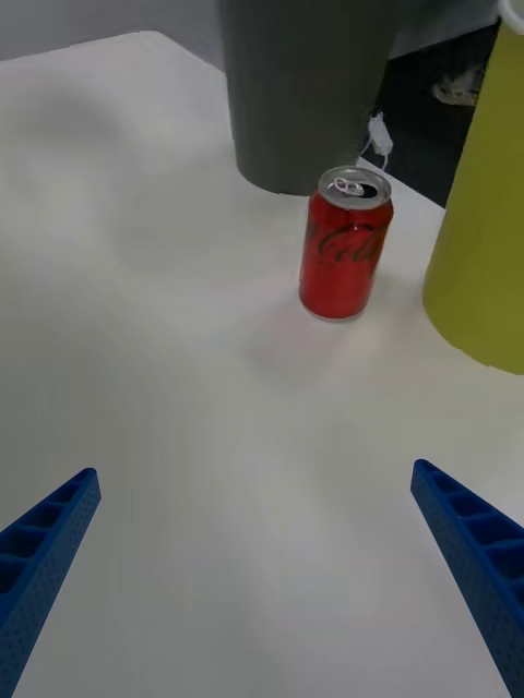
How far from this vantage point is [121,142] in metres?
0.589

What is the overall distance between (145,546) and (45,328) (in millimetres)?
217

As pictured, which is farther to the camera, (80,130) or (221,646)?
(80,130)

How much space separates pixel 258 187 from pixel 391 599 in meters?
0.457

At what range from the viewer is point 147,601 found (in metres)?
0.255

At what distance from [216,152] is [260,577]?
525mm

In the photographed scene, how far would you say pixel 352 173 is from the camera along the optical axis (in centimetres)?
32.8

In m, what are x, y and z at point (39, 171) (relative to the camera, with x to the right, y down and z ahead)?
(-0.275, -0.229, 0.536)

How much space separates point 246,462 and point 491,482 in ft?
0.587

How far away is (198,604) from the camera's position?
25.4 centimetres

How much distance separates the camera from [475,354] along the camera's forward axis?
37.0 cm

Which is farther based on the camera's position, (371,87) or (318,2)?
(371,87)

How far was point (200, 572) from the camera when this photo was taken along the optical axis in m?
0.265

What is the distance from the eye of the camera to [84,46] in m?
0.808

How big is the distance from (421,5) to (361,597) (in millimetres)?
2867

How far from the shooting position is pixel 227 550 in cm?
27.3

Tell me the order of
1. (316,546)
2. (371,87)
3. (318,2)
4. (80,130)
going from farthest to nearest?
(80,130) > (371,87) > (318,2) > (316,546)

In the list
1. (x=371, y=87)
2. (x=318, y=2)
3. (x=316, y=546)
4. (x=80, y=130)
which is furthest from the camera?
(x=80, y=130)

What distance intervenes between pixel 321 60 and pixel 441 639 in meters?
0.468

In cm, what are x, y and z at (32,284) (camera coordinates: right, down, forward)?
(-22.0, -6.7, 41.6)

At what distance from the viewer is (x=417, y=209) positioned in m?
0.502

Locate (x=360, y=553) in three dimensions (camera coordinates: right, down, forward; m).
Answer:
(0.067, 0.130, 0.274)

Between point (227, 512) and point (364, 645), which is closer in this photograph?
point (364, 645)
